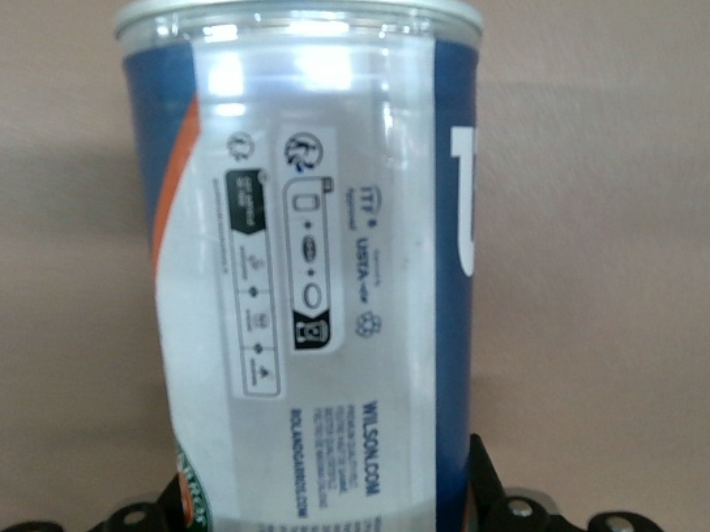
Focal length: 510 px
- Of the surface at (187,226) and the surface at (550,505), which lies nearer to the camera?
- the surface at (187,226)
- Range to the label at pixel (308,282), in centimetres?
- approximately 8.6cm
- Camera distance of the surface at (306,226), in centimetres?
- approximately 8.4cm
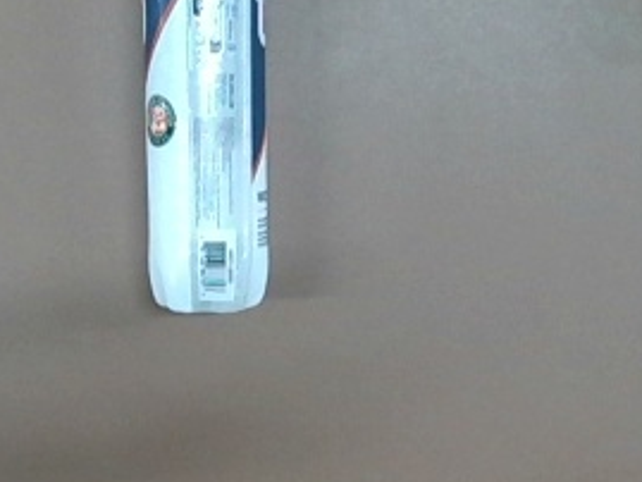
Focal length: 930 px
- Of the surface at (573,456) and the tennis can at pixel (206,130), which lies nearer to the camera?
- the tennis can at pixel (206,130)
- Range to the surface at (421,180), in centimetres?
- approximately 61.6cm
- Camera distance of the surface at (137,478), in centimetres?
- approximately 63.7cm
